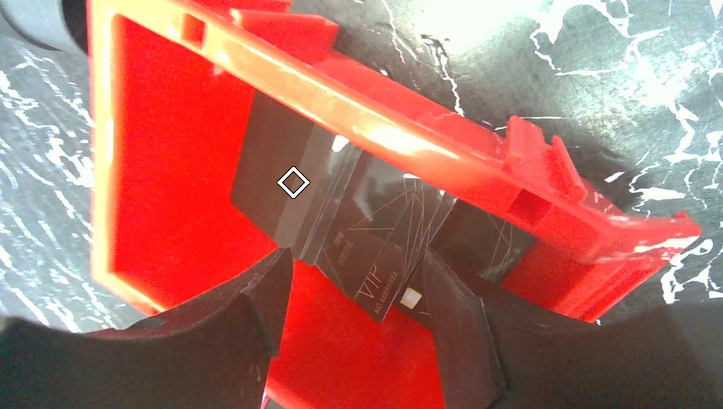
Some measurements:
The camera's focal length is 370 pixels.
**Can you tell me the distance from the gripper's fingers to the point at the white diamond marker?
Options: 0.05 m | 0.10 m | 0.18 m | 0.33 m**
0.05 m

